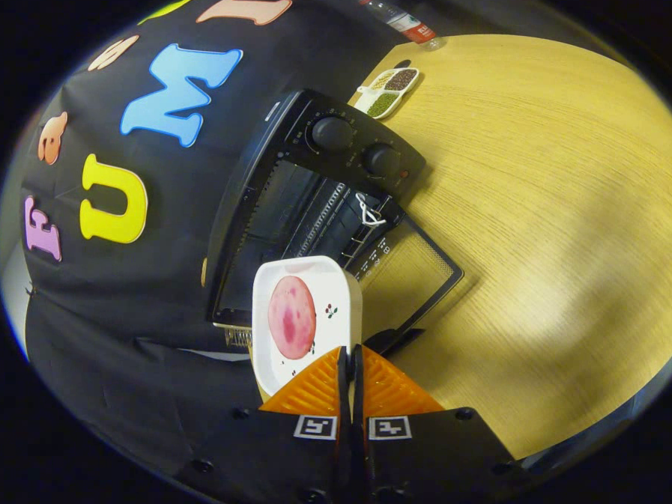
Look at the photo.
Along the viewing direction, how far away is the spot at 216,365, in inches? About 30.8 in
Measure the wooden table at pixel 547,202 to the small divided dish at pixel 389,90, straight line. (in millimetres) About 361 mm
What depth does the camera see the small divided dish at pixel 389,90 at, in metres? About 0.347 m
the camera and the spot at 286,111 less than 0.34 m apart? Yep
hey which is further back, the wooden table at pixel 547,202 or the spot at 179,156 The spot at 179,156
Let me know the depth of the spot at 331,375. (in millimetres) About 107 mm
